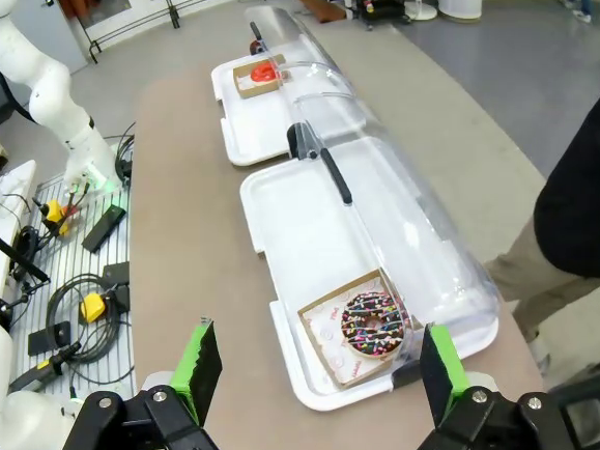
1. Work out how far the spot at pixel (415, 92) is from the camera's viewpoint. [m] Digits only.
2.25
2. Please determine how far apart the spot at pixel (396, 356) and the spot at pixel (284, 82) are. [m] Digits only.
0.50
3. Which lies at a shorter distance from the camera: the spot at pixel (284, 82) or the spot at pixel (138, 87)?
spot at pixel (284, 82)
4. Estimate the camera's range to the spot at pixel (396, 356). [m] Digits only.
0.47
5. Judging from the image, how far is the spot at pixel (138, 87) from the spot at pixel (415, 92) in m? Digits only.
2.24
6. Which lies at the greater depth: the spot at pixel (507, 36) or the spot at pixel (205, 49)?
spot at pixel (205, 49)
